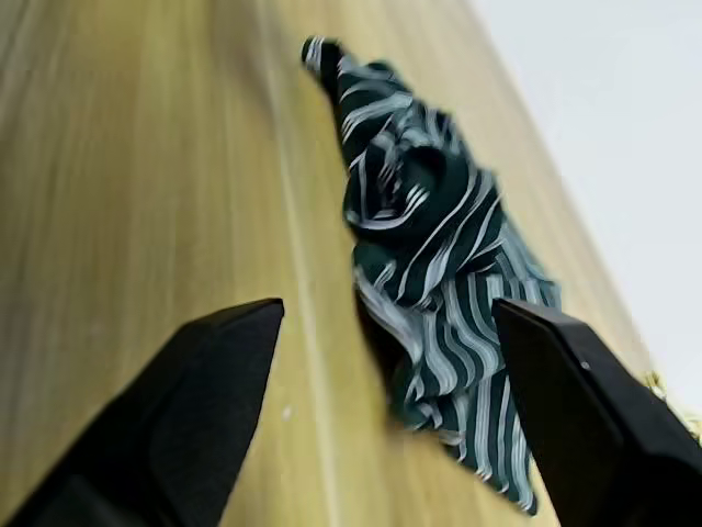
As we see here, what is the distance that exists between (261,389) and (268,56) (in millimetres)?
265

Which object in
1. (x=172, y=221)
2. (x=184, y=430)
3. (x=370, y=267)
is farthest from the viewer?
(x=370, y=267)

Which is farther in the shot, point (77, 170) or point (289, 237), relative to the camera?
point (289, 237)

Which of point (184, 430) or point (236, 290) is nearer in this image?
point (184, 430)

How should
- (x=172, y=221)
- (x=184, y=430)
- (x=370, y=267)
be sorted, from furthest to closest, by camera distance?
(x=370, y=267), (x=172, y=221), (x=184, y=430)

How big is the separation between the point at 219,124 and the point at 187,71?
0.124 ft

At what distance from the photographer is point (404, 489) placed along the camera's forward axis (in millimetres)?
187

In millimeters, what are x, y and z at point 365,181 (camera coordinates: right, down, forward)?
(9, -73, 244)

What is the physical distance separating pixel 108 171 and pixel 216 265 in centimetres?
6.2

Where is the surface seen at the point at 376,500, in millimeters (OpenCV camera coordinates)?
(12, 114, 174)

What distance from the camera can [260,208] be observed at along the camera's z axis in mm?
198

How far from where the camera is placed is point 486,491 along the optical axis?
23.0cm

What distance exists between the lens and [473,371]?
22.0cm

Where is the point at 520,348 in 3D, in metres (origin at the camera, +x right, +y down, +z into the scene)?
(0.040, 0.016, 0.080)

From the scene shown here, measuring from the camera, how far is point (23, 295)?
0.384 ft

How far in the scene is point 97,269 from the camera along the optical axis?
13.5 centimetres

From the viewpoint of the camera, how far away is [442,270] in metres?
0.23

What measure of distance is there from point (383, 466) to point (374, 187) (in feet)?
0.59

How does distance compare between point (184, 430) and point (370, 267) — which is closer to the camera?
point (184, 430)

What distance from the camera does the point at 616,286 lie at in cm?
67.9

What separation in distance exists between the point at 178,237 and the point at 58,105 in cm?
7.7

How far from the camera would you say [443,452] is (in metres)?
0.22

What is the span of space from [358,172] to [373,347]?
0.418 feet
